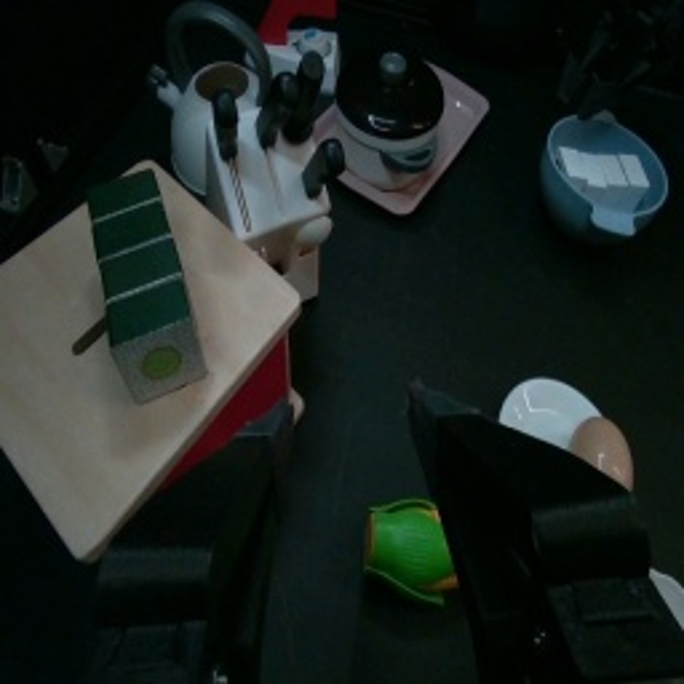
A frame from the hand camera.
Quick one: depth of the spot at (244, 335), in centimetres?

25

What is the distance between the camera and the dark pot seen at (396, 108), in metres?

0.46

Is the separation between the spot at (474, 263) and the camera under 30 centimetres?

Nope

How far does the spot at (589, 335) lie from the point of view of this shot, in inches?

17

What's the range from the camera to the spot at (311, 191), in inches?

12

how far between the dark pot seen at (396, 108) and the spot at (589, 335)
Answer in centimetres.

27

